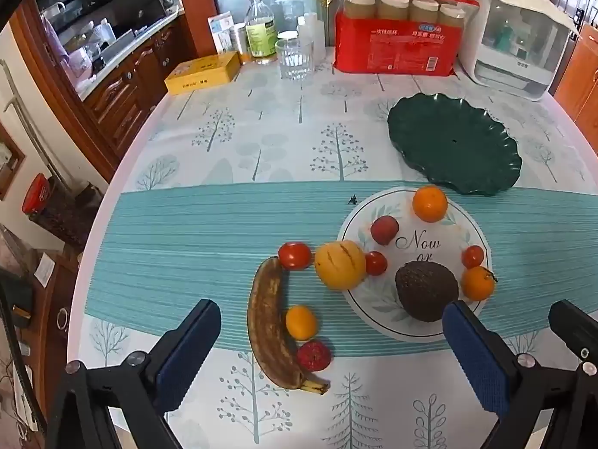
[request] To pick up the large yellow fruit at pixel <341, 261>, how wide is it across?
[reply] Something like 2.0 inches.
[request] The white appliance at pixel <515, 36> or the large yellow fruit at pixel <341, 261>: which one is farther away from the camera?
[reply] The white appliance is the more distant one.
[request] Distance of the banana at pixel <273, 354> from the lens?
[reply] Around 9.0 inches.
